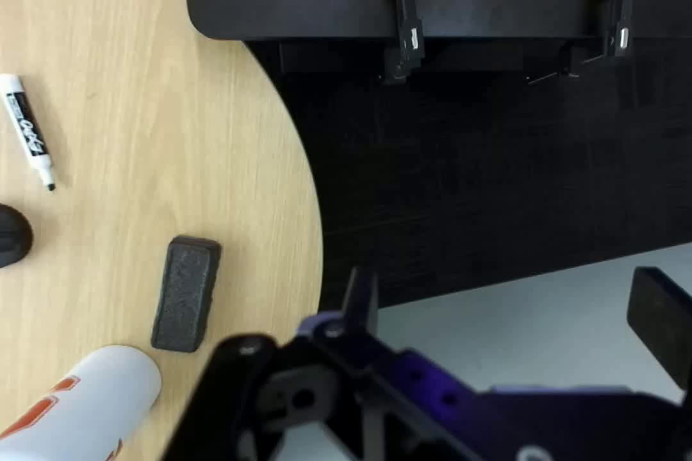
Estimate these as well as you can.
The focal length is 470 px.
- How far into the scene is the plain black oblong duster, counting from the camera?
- 0.516 m.
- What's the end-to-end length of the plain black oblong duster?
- 0.130 m.
